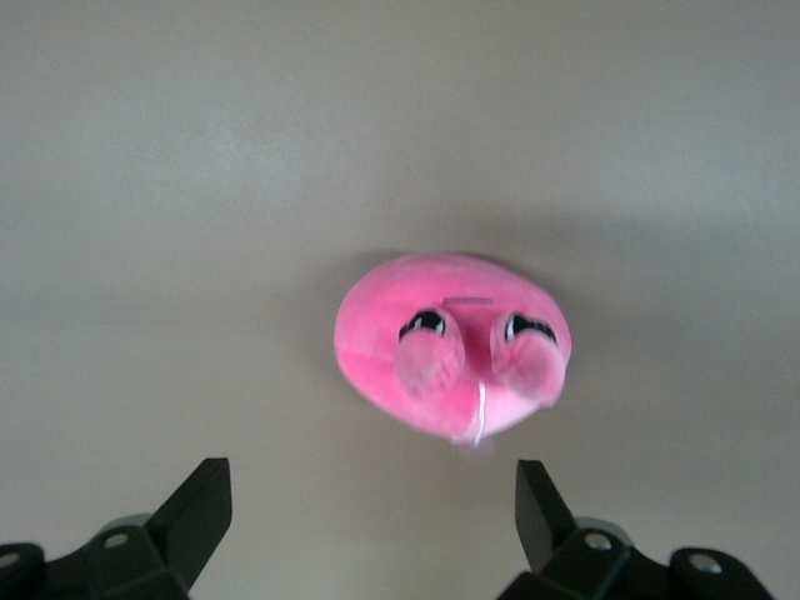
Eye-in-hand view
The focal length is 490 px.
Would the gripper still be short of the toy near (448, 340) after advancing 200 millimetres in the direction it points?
no
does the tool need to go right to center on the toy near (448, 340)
yes
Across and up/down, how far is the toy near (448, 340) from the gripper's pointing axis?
right 37 millimetres, then up 30 millimetres
